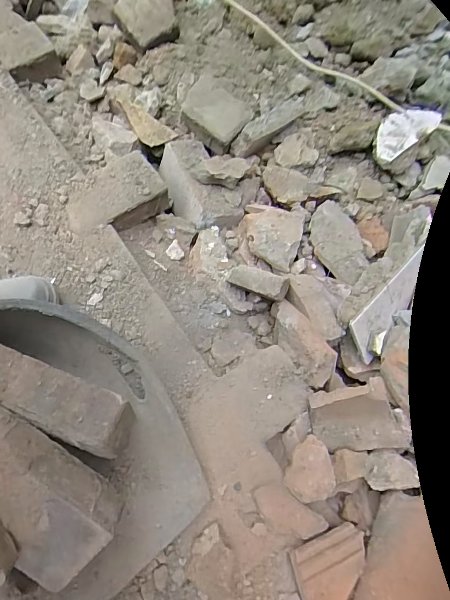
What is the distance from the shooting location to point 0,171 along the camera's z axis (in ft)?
2.22

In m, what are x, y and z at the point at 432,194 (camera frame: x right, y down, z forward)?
(0.379, -0.193, 0.745)

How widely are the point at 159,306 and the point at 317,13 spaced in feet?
2.77

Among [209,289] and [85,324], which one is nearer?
[85,324]

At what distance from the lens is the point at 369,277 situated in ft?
1.97

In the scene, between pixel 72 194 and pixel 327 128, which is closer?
pixel 72 194

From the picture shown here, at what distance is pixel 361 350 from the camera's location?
59.0 centimetres

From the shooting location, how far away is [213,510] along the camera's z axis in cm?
49.9

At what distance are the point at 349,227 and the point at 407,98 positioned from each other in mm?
377

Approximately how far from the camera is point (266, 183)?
2.483 feet

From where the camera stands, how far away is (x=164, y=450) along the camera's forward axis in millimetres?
511

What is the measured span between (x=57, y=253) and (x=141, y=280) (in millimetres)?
147

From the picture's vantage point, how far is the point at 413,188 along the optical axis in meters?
0.76

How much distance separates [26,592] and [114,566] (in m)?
0.10

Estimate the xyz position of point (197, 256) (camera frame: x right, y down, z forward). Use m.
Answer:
(-0.050, -0.079, 0.708)

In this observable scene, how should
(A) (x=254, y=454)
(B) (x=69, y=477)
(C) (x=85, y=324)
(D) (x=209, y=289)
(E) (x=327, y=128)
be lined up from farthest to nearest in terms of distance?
(E) (x=327, y=128)
(D) (x=209, y=289)
(A) (x=254, y=454)
(C) (x=85, y=324)
(B) (x=69, y=477)

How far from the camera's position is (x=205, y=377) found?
56.9 centimetres

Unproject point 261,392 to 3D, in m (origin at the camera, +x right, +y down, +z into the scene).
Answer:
(0.050, 0.130, 0.559)

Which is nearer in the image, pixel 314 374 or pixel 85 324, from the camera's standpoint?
pixel 85 324

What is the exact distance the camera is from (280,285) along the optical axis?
0.62 m

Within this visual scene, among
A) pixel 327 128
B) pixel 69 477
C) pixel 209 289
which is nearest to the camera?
pixel 69 477

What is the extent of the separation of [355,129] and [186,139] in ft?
1.08

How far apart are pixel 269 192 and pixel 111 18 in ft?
1.86
